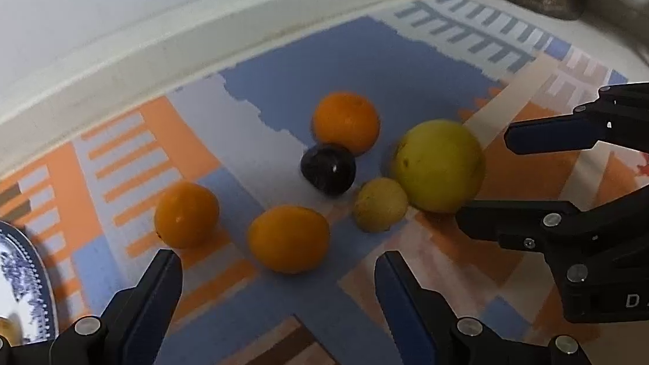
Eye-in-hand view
[request] If someone named the wrong side of the dark fruit @ (329, 166) for the green fruit @ (439, 164) from the camera's view, which side would a correction say: left or right?
A. right B. left
[reply] A
[request] To close the gap between the green fruit @ (439, 164) and the dark fruit @ (329, 166) by moving only the dark fruit @ (329, 166), which way should the arm slide it in the image, right or left?
A. right B. left
[reply] A
